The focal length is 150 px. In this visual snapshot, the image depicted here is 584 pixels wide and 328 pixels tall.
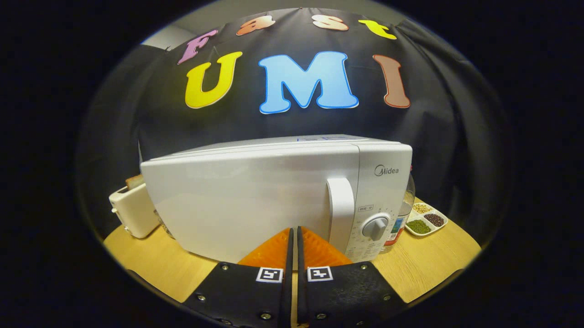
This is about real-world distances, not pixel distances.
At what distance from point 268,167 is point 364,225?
0.136 metres

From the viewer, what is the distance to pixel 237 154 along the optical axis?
132mm

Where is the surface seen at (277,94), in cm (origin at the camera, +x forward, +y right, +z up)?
(43.8, -6.2, 28.7)

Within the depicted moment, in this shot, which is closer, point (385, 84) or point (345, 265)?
point (345, 265)

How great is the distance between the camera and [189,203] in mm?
152

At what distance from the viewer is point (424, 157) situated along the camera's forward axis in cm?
45.3

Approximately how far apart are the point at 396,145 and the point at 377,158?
0.098ft

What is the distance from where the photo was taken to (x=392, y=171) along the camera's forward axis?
0.440 feet

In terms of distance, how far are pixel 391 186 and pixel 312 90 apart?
0.428 metres

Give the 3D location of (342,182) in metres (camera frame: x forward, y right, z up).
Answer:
(0.132, 0.042, -0.014)

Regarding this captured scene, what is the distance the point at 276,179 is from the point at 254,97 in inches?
17.70

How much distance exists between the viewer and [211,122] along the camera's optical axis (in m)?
0.482

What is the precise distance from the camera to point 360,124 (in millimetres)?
449

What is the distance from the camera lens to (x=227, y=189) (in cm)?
14.2

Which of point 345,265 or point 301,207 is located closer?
point 345,265

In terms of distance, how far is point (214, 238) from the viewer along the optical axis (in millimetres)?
172

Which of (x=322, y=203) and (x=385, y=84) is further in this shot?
(x=385, y=84)
